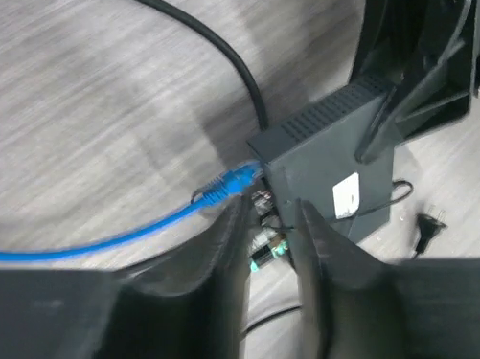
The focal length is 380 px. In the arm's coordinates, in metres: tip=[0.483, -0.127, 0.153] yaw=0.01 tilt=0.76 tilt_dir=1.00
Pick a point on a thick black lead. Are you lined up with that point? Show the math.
Thick black lead: pixel (164, 11)
Going straight down, the gripper lands at: (184, 138)
Offset right in the picture: about -0.008 m
Offset up in the picture: about 0.083 m
Picture right, in the arm's axes = (cos(yaw), sin(yaw)) = (cos(0.01), sin(0.01)) = (1.000, 0.010)
Picture up, in the arm's axes = (-sin(yaw), cos(yaw)) = (-0.010, 1.000)
Move = offset right * picture right + offset up * picture up = -0.008 * (1.000, 0.010) + 0.083 * (-0.010, 1.000) = (-0.009, 0.083) m
Target = tip + move = (0.483, -0.127) + (-0.009, 0.083) = (0.474, -0.044) m
Distance to move = sqrt((-0.009)^2 + 0.083^2) = 0.083 m
Lined up (within 0.02 m)? 0.083 >= 0.02, so no
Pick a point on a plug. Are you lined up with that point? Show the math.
Plug: pixel (231, 181)
Going straight down, the gripper lands at: (184, 138)
Offset right in the picture: about 0.013 m
Offset up in the picture: about -0.017 m
Picture right, in the arm's axes = (cos(yaw), sin(yaw)) = (cos(0.01), sin(0.01)) = (1.000, 0.010)
Picture up, in the arm's axes = (-sin(yaw), cos(yaw)) = (-0.010, 1.000)
Move = offset right * picture right + offset up * picture up = 0.013 * (1.000, 0.010) + (-0.017) * (-0.010, 1.000) = (0.013, -0.017) m
Target = tip + move = (0.483, -0.127) + (0.013, -0.017) = (0.496, -0.144) m
Distance to move = sqrt(0.013^2 + (-0.017)^2) = 0.021 m
Lined up (within 0.02 m)? 0.021 >= 0.02, so no
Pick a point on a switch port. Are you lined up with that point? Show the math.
Switch port: pixel (259, 171)
Going straight down, the gripper lands at: (184, 138)
Offset right in the picture: about 0.029 m
Offset up in the picture: about -0.012 m
Picture right, in the arm's axes = (cos(yaw), sin(yaw)) = (cos(0.01), sin(0.01)) = (1.000, 0.010)
Picture up, in the arm's axes = (-sin(yaw), cos(yaw)) = (-0.010, 1.000)
Move = offset right * picture right + offset up * picture up = 0.029 * (1.000, 0.010) + (-0.012) * (-0.010, 1.000) = (0.029, -0.012) m
Target = tip + move = (0.483, -0.127) + (0.029, -0.012) = (0.512, -0.139) m
Distance to move = sqrt(0.029^2 + (-0.012)^2) = 0.031 m
Lined up (within 0.02 m)? 0.031 >= 0.02, so no
